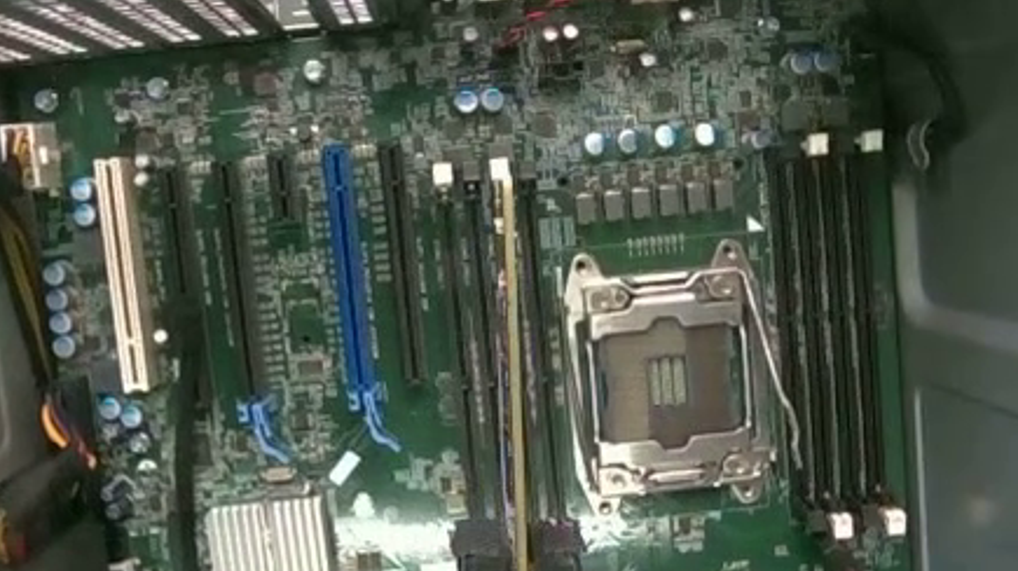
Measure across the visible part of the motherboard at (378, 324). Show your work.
True span ≈ 31.8 cm
Edges: (55, 349), (893, 285)
Apparent span = √((893 − 55)² + (349 − 285)²) = 840 px
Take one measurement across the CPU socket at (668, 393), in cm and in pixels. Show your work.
True span ≈ 8.4 cm
Edges: (657, 271), (677, 490)
Apparent span = √((677 − 657)² + (490 − 271)²) = 220 px
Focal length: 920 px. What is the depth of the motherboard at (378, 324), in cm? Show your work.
Distance = focal length × true span ÷ apparent span = 920 × 31.8 ÷ 840 = 34.8 cm
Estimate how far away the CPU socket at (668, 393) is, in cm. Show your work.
Distance = focal length × true span ÷ apparent span = 920 × 8.4 ÷ 220 = 35.1 cm
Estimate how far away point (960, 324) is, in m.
0.319
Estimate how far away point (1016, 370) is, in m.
0.289
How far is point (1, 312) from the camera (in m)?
0.328
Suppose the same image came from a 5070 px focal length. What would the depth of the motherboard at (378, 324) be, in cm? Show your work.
Distance = focal length × true span ÷ apparent span = 5070 × 31.8 ÷ 840 = 191.9 cm
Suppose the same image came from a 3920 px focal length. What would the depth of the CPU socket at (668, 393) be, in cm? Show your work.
Distance = focal length × true span ÷ apparent span = 3920 × 8.4 ÷ 220 = 149.7 cm
